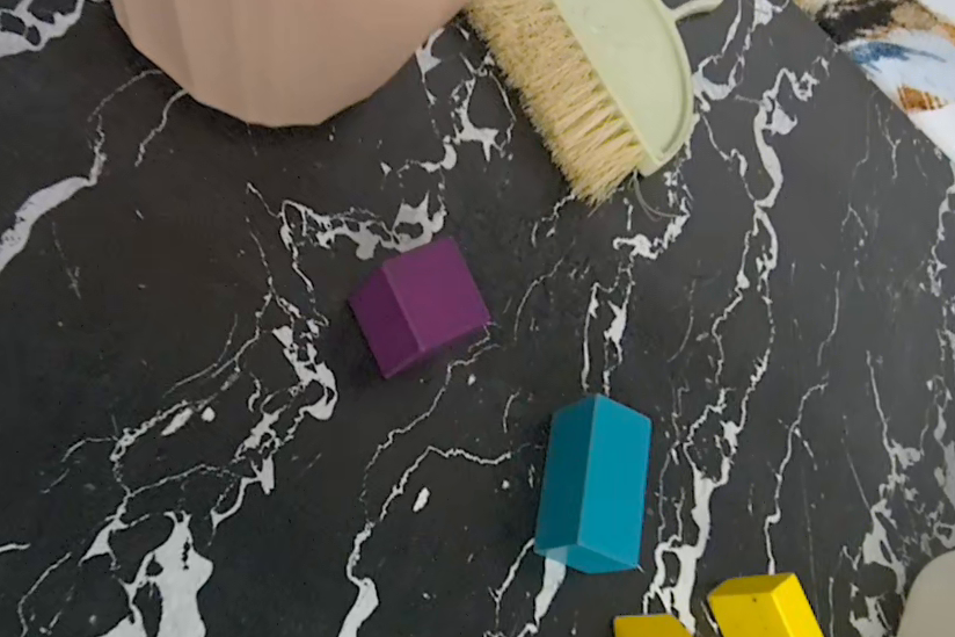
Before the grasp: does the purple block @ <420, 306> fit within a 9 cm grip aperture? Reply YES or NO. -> YES
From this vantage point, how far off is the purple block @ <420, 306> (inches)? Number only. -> 9.4
